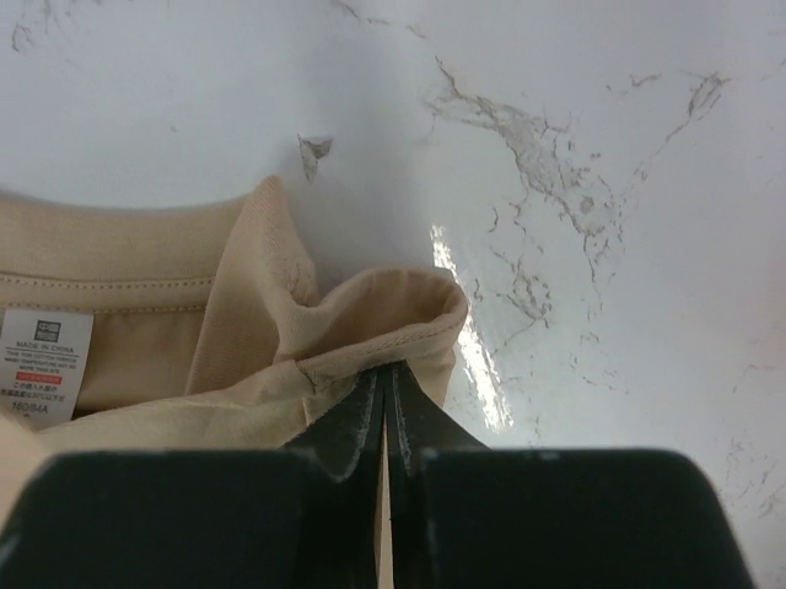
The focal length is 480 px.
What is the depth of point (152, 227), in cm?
13.5
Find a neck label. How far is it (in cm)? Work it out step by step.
Location: (44, 350)
Edge pixels: (38, 429), (48, 312)
Apparent size = √((48 - 38)² + (429 - 312)²) = 117 px
Physical size ≈ 3.6 cm
Distance = focal length · physical size / apparent size = 480 · 3.6 / 117 = 14.8 cm
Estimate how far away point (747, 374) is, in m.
0.17
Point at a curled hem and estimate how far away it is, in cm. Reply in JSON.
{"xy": [405, 306], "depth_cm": 14.3}
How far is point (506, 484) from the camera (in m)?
0.03
